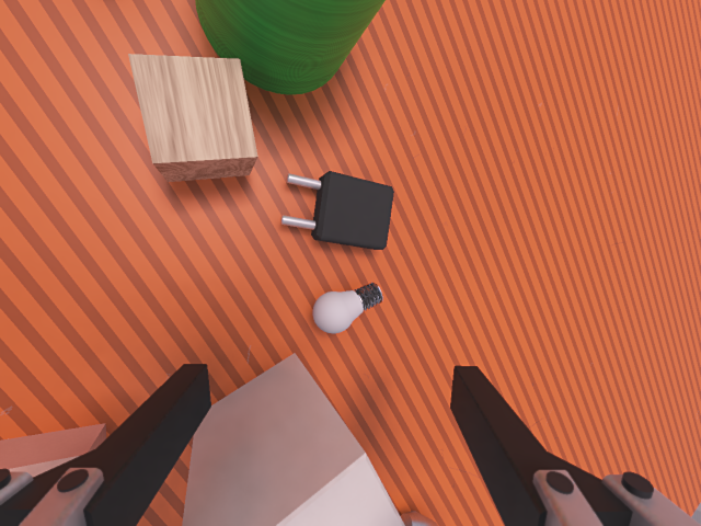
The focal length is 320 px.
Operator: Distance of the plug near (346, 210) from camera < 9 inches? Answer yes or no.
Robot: Yes.
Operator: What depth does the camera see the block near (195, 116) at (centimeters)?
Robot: Roughly 10.6 centimeters from the viewpoint.
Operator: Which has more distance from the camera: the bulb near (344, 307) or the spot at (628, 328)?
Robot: My answer is the spot at (628, 328).
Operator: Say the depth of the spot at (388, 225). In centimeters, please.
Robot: Its depth is about 15.8 centimeters.
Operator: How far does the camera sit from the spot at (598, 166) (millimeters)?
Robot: That's 238 millimeters.
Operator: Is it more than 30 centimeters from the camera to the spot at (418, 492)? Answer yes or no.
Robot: No.
